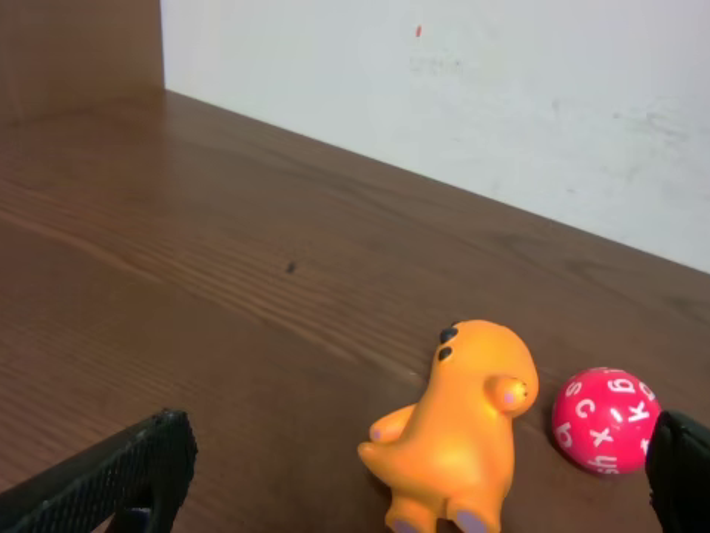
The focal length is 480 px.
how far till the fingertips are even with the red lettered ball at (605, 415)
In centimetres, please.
14.4 cm.
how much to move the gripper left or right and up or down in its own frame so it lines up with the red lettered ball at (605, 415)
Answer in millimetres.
113 mm right, 129 mm down.
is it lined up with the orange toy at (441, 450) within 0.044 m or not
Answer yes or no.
No.
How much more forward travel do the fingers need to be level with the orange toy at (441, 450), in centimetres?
9.1 cm.
